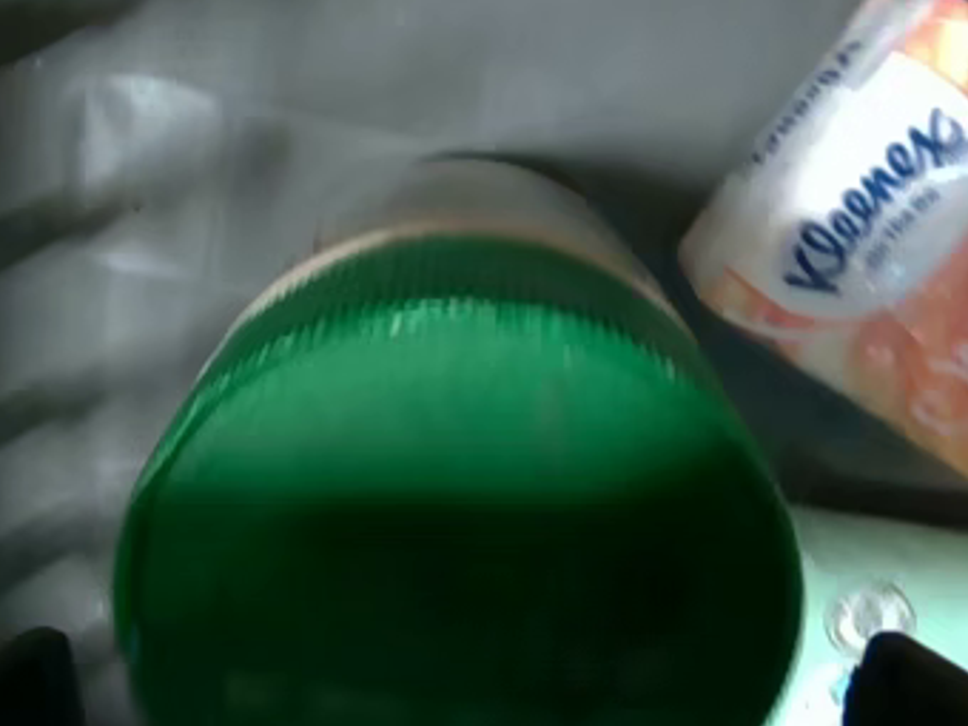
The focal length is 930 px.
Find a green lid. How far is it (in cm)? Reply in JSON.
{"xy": [459, 559], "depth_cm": 8.3}
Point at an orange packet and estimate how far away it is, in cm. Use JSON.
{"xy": [958, 243], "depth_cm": 12.9}
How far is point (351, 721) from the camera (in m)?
0.09
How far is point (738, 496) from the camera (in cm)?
8.0
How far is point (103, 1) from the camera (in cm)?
14.6
